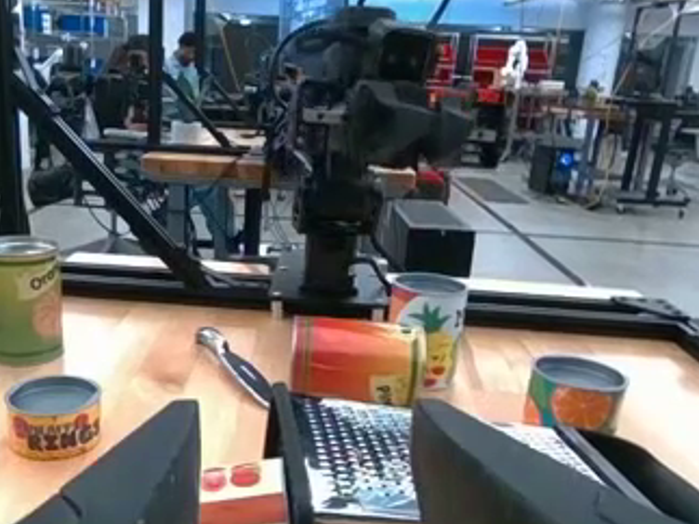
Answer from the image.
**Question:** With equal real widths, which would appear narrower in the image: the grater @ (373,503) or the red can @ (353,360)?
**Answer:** The red can

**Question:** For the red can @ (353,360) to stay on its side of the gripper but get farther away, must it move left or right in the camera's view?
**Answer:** Right

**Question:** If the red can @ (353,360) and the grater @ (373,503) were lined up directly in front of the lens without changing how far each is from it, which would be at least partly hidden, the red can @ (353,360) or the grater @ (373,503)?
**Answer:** The red can

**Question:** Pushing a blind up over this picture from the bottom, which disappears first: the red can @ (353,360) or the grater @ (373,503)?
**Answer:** The grater

